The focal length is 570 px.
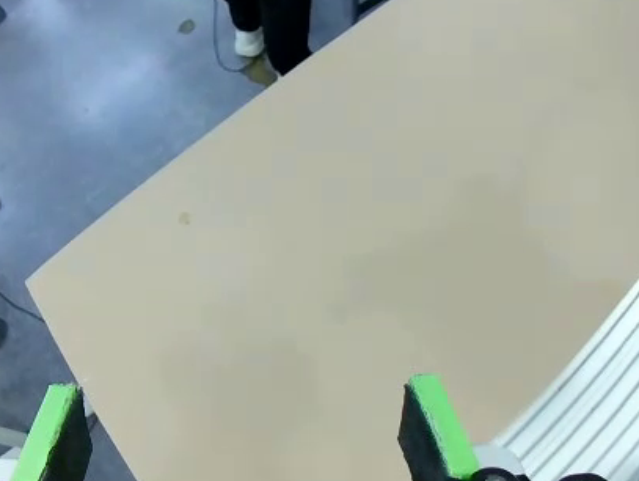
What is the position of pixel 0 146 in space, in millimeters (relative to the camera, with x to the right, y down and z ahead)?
(-1360, -408, 2163)

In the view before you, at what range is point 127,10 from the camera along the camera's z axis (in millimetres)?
2416

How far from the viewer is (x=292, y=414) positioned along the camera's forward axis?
66.4cm

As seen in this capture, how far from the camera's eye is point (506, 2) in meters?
0.903

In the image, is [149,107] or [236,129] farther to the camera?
[149,107]

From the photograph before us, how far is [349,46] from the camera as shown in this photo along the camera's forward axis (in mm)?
903

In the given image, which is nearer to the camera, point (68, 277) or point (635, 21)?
point (68, 277)

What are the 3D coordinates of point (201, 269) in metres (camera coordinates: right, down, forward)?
(-0.160, 0.040, 0.765)

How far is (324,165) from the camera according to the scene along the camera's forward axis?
80.8 cm

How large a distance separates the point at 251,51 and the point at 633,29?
1.498 m

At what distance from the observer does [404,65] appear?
0.868 m

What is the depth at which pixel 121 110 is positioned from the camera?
2.125 meters

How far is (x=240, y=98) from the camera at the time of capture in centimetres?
205.2

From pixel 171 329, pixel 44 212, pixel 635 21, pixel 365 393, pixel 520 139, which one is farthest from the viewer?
pixel 44 212

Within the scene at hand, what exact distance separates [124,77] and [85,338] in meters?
1.738

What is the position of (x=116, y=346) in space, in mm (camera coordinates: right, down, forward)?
(-273, 145, 732)

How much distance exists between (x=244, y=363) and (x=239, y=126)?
368mm

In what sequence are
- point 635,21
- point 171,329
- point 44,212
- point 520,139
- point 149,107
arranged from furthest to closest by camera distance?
point 149,107 → point 44,212 → point 635,21 → point 520,139 → point 171,329

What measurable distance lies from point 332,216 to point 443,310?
197 mm

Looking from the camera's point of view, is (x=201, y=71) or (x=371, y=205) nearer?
(x=371, y=205)

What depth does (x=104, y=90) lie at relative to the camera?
2.194 meters

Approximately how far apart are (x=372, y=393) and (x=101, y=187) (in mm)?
1611

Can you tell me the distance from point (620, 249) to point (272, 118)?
540mm
